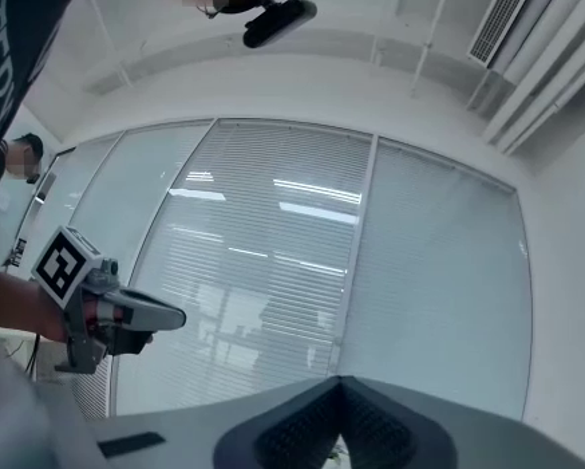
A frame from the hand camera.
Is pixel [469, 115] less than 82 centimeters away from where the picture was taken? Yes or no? No
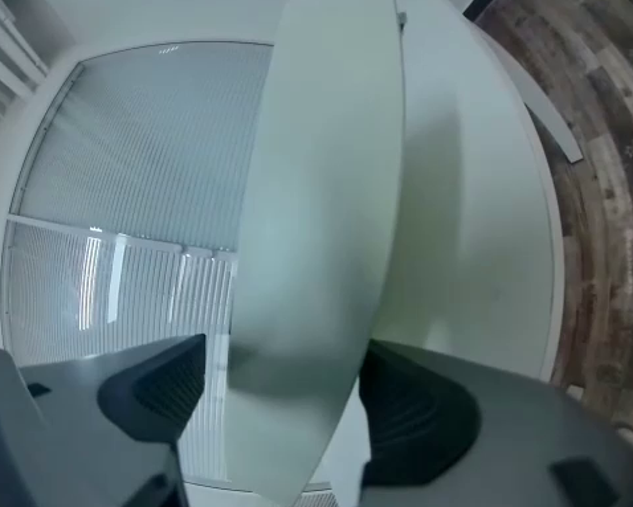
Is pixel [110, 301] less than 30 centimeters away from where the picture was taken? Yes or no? No
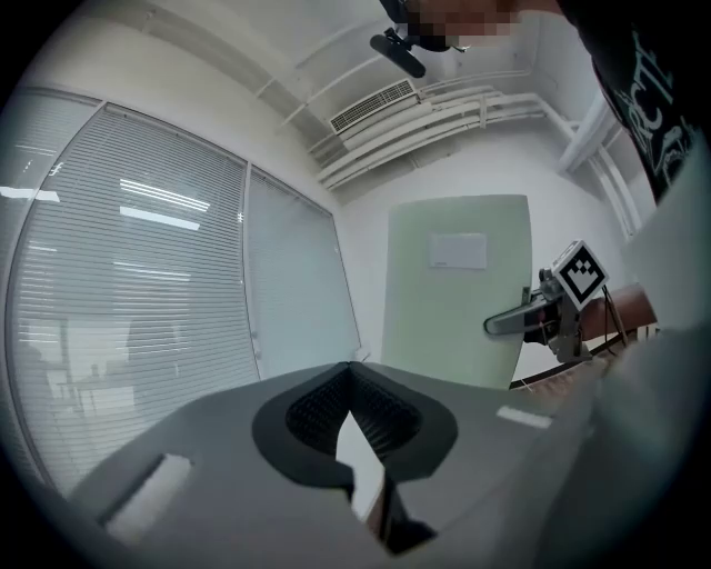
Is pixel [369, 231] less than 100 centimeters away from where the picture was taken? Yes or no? No
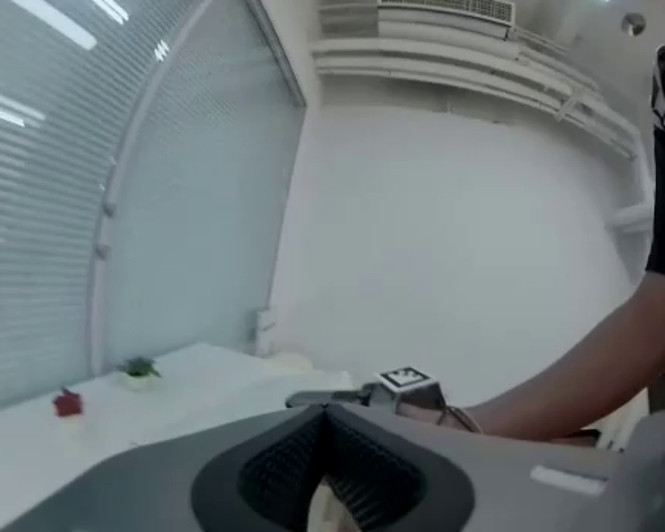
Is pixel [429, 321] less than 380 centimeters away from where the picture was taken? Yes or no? Yes
